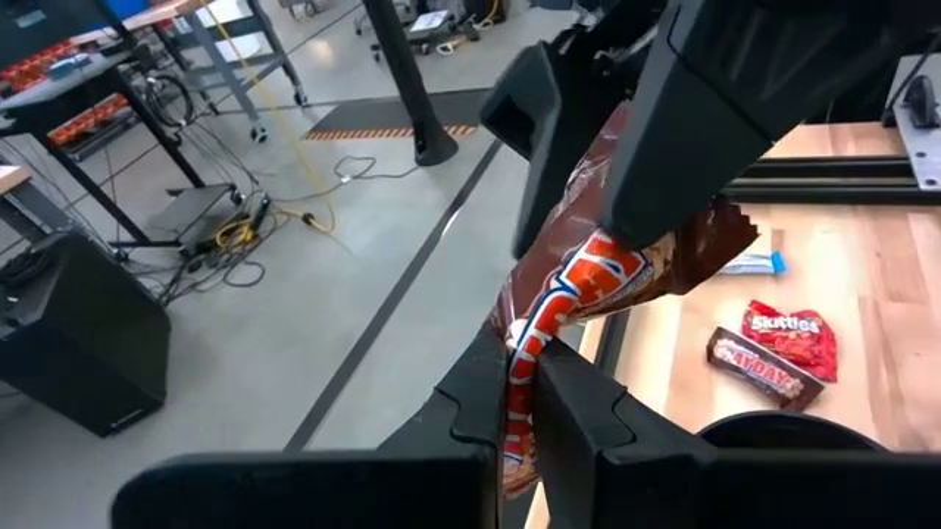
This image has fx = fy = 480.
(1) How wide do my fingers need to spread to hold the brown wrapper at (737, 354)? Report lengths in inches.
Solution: 1.3 in.
